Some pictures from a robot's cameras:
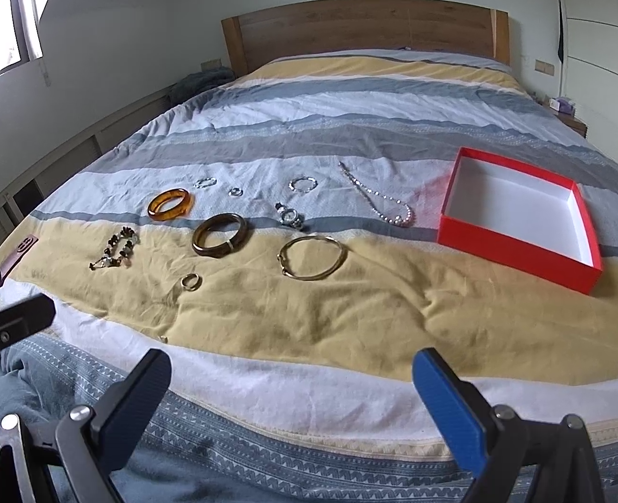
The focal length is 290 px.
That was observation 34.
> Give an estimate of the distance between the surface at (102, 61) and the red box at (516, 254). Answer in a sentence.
A straight line from the surface at (102, 61) to the red box at (516, 254) would be 1.953 metres long.
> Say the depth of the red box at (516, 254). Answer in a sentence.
In this image, the depth of the red box at (516, 254) is roughly 0.245 metres.
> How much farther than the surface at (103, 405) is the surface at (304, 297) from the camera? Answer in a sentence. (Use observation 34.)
From the viewpoint, the surface at (304, 297) is farther than the surface at (103, 405) by approximately 0.200 metres.
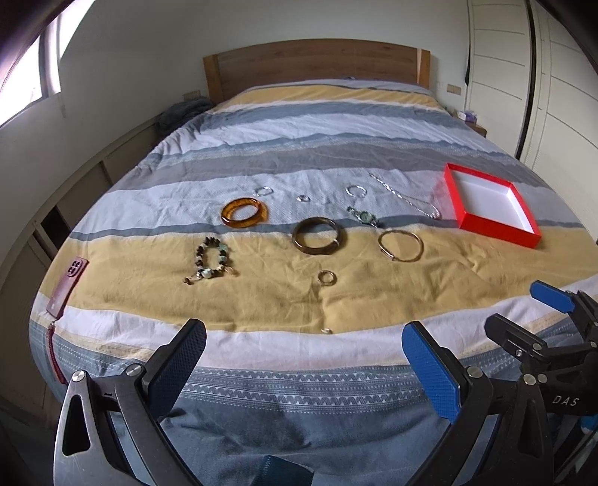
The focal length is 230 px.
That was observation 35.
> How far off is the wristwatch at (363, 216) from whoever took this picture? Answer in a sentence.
From the viewpoint of this photo, the wristwatch at (363, 216) is 0.374 metres away.
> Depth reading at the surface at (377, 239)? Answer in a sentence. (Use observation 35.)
The photo places the surface at (377, 239) at a depth of 0.335 metres.
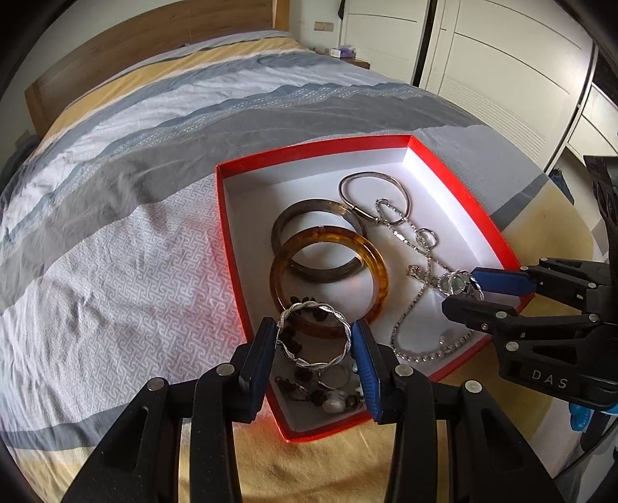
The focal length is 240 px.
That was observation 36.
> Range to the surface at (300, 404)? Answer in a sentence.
The depth of the surface at (300, 404) is 0.122 metres.
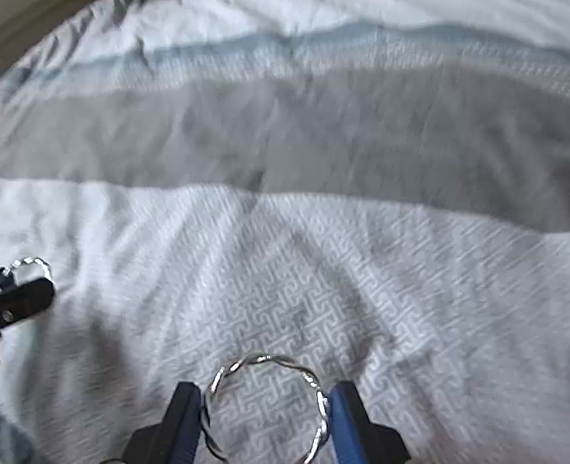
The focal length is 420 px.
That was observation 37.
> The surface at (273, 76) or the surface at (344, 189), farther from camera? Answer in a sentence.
Checking the surface at (273, 76) against the surface at (344, 189), the farther from the camera turns out to be the surface at (273, 76).
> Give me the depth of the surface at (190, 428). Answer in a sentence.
The surface at (190, 428) lies at roughly 0.095 metres from the camera.
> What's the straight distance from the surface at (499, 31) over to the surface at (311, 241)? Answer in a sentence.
The actual distance between the surface at (499, 31) and the surface at (311, 241) is close to 0.321 metres.
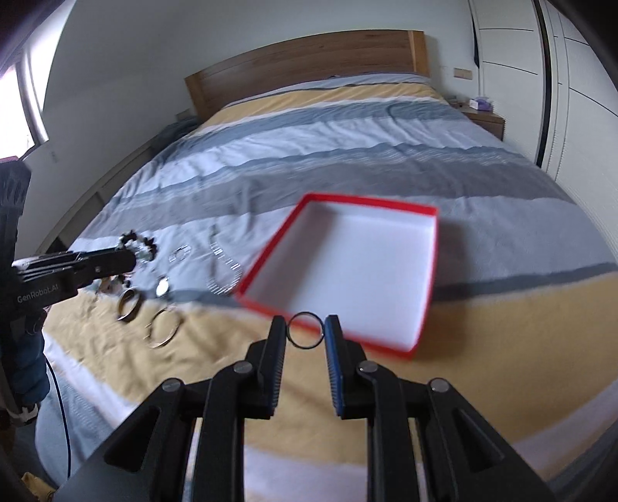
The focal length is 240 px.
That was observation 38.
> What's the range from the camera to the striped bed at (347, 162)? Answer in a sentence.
The striped bed at (347, 162) appears at a camera distance of 0.504 metres.
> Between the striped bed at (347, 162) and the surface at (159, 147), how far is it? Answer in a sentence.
As the crow flies, the surface at (159, 147) to the striped bed at (347, 162) is 1.842 metres.
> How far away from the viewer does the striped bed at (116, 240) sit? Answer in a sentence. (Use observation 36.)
The scene depth at the striped bed at (116, 240) is 0.170 metres.
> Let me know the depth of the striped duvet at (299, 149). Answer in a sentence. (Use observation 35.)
The distance between the lens and the striped duvet at (299, 149) is 0.592 metres.
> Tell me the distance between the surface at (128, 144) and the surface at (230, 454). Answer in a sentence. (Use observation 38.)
A straight line from the surface at (128, 144) to the surface at (230, 454) would be 2.147 metres long.
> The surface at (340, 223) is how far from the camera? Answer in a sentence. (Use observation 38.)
In camera coordinates, the surface at (340, 223) has a depth of 0.360 metres.
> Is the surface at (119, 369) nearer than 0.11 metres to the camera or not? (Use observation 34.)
No.
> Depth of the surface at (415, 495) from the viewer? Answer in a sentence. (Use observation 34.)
The surface at (415, 495) has a depth from the camera of 0.126 metres.
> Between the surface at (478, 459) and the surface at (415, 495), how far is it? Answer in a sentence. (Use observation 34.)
The distance of the surface at (415, 495) from the surface at (478, 459) is about 0.125 metres.
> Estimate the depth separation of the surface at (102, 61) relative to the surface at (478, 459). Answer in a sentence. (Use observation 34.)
The range offset of the surface at (102, 61) beyond the surface at (478, 459) is 1.042 metres.
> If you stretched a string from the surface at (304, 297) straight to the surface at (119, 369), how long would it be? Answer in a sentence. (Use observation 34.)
The 3D distance between the surface at (304, 297) and the surface at (119, 369) comes to 0.184 metres.
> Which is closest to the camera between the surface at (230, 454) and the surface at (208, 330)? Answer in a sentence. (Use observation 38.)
Weighing the surface at (230, 454) against the surface at (208, 330) for camera distance, the nearer is the surface at (230, 454).
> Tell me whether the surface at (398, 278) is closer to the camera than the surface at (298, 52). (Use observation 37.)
Yes.
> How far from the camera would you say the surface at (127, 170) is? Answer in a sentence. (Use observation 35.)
The surface at (127, 170) sits 1.182 metres from the camera.
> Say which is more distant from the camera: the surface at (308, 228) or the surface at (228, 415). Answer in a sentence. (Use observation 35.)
Of the surface at (308, 228) and the surface at (228, 415), the camera is farther from the surface at (308, 228).
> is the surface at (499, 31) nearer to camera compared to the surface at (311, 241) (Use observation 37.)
No.
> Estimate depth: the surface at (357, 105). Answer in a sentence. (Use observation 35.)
The camera is separated from the surface at (357, 105) by 1.039 metres.
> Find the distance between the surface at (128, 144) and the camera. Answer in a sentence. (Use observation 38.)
The distance from the camera to the surface at (128, 144) is 1.335 metres.
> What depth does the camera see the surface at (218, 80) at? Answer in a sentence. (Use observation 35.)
From where the picture was taken, the surface at (218, 80) is about 1.382 metres away.
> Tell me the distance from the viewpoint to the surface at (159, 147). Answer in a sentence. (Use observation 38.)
The distance from the camera to the surface at (159, 147) comes out to 1.551 metres.
